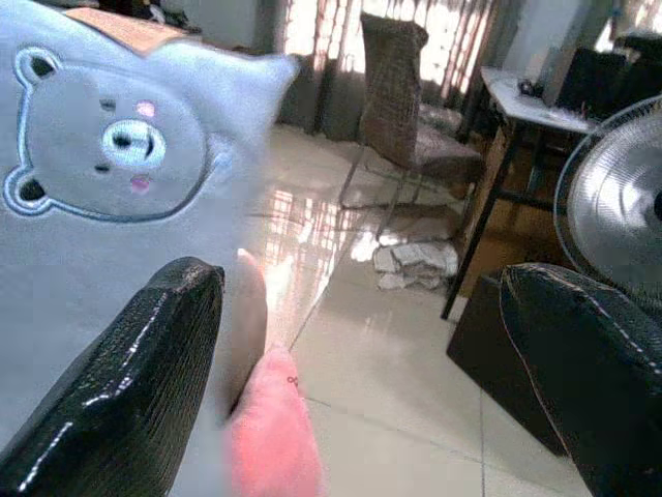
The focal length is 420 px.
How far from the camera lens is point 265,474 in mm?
566

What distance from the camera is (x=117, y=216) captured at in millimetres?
222

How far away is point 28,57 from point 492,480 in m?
1.057

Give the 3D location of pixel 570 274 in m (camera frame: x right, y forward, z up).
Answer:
(0.050, 0.086, -0.006)

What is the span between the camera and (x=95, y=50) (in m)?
0.211

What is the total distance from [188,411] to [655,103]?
1.110m

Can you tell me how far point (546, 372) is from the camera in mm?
86

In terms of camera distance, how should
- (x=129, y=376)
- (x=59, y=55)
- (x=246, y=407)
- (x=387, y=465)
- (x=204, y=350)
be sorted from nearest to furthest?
(x=129, y=376) < (x=204, y=350) < (x=59, y=55) < (x=246, y=407) < (x=387, y=465)

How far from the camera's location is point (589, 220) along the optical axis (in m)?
0.940

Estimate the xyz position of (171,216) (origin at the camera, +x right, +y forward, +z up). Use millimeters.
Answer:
(-87, 231, 16)

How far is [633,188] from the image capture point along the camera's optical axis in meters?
0.889

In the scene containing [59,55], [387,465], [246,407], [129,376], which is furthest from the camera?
[387,465]

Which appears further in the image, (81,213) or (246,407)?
(246,407)

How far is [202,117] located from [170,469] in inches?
7.58

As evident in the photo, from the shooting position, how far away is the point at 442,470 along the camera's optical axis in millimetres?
915

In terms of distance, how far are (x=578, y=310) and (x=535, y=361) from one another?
0.78 inches

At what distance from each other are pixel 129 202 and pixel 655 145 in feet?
3.392

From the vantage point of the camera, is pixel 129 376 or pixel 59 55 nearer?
pixel 129 376

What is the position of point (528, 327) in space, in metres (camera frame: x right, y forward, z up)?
(0.044, 0.092, -0.018)

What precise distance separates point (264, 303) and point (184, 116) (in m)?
0.595

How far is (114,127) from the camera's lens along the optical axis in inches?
8.36

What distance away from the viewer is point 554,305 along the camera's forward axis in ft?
0.269
